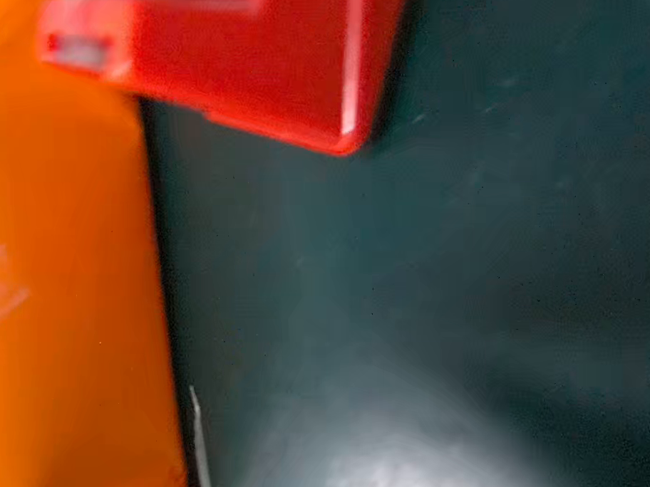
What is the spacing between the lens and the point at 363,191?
128 mm

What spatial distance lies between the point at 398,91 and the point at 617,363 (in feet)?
0.220

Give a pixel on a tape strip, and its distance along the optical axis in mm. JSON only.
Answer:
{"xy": [195, 432], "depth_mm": 173}

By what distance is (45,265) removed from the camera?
145 mm

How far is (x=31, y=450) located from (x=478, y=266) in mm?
135

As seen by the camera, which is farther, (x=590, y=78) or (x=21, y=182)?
(x=21, y=182)

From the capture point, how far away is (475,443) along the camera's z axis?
0.112m

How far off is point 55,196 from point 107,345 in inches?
2.09

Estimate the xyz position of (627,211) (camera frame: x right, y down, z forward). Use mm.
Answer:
(49, -5, 97)

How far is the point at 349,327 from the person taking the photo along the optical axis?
0.430 feet

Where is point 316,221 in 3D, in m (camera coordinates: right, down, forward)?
(-0.004, -0.006, 0.137)

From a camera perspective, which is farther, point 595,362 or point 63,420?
point 63,420

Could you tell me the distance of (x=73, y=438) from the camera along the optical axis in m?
0.141

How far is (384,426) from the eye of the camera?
12.5cm

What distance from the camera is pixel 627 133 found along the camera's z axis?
9.6 cm

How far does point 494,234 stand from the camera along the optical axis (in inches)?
4.31

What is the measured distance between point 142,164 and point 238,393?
9.3 centimetres

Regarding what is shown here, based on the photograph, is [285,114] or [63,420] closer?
[285,114]
